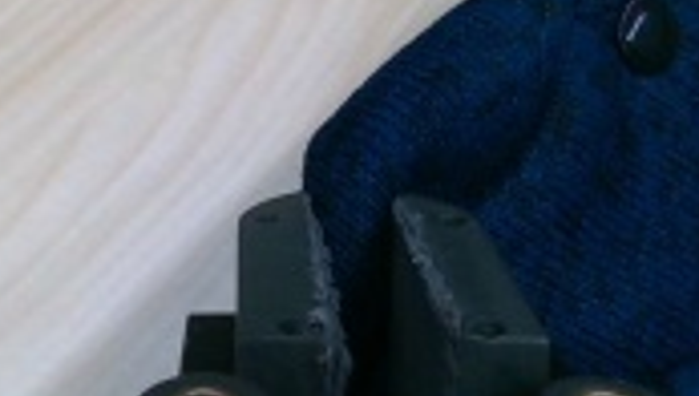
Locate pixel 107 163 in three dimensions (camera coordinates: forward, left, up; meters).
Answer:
(0.269, 0.076, 0.011)

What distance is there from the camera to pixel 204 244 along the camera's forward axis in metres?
0.256

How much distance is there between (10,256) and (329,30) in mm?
136

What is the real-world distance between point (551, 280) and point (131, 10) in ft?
0.756

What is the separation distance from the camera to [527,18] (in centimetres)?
12.5

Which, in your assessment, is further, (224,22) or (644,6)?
(224,22)

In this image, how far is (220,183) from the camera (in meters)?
0.269

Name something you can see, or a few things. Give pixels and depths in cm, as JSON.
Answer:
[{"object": "small dark button", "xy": [640, 34], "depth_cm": 15.2}]

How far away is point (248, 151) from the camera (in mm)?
278

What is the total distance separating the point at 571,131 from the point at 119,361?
0.494 ft

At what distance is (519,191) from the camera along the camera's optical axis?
118 mm

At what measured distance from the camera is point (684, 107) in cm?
15.6

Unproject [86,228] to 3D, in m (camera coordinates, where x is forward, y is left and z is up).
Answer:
(0.254, 0.078, -0.009)

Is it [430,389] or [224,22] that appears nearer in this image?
[430,389]

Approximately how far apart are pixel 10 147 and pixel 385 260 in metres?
0.199

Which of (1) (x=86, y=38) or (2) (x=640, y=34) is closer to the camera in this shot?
(2) (x=640, y=34)

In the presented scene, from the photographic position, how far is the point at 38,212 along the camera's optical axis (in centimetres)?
25.6

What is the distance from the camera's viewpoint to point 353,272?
0.104m
